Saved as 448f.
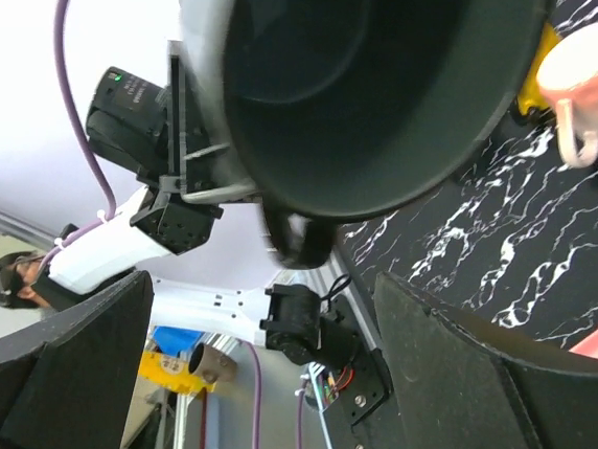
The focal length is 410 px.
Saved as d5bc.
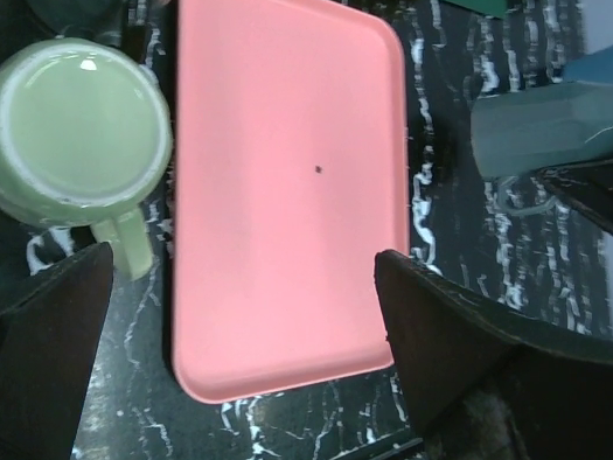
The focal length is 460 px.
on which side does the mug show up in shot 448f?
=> Right.
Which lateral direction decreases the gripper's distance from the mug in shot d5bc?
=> Left.
